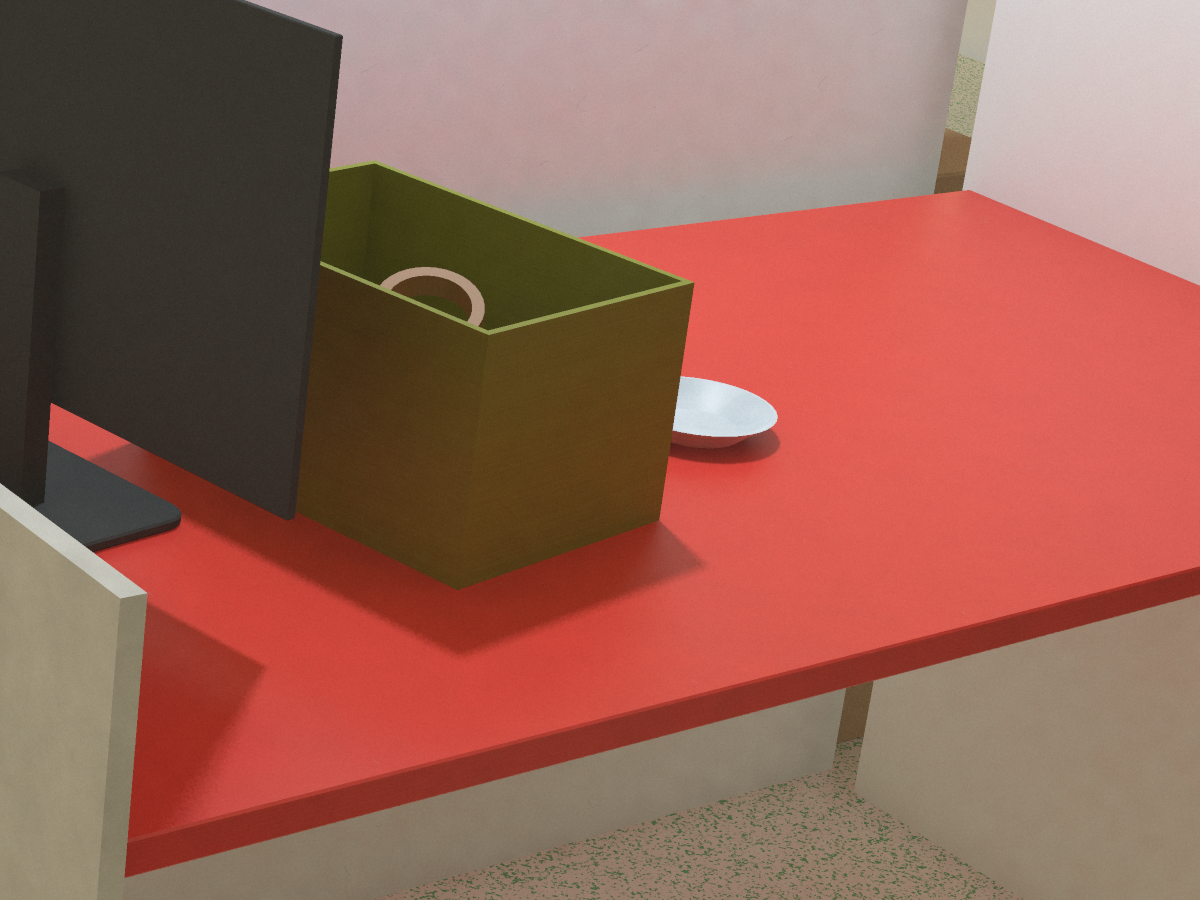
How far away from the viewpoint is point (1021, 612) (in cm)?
251.7

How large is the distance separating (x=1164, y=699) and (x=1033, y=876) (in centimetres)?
34.7

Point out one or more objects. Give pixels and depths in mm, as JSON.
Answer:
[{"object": "plate", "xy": [718, 414], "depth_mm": 2854}]

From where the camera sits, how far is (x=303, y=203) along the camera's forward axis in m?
2.170

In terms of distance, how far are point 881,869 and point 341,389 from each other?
1640 millimetres

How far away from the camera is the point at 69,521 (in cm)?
241.2

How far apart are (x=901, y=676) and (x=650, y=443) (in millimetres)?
1481

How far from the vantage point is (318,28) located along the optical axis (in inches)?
83.78

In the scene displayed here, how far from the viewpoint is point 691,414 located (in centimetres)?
284.6

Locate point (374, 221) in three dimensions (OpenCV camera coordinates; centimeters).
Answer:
(-20.7, -21.0, 274.3)

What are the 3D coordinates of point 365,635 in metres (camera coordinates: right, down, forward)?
(-0.182, 0.144, 2.308)

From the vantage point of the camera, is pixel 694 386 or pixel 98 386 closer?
pixel 98 386

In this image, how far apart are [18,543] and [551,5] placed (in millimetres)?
1470

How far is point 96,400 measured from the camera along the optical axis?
237.2cm

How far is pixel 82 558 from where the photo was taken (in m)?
1.927

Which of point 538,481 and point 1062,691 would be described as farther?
point 1062,691

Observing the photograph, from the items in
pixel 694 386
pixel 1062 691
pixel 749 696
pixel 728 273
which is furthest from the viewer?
pixel 1062 691

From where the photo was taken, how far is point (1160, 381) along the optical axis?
3134 mm
